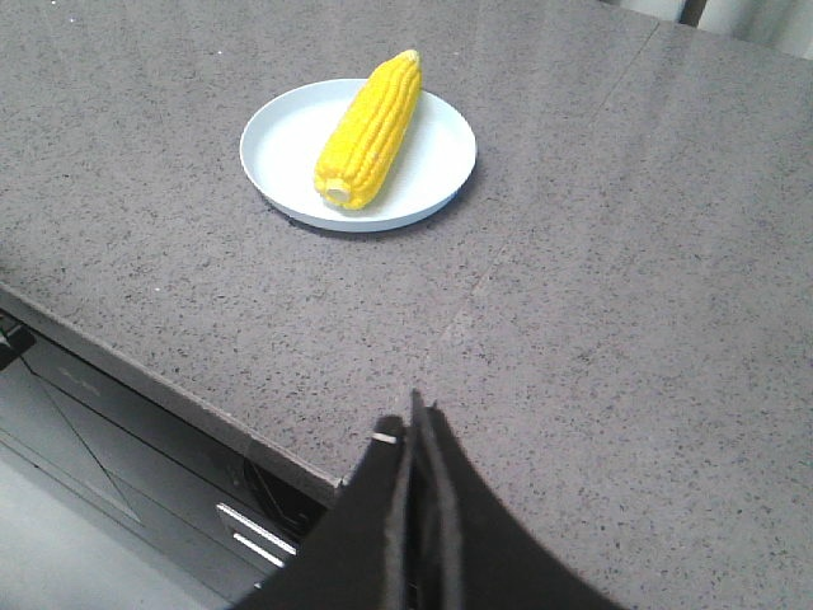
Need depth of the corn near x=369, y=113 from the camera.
0.465 meters, roughly.

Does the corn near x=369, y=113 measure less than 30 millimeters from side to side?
No.

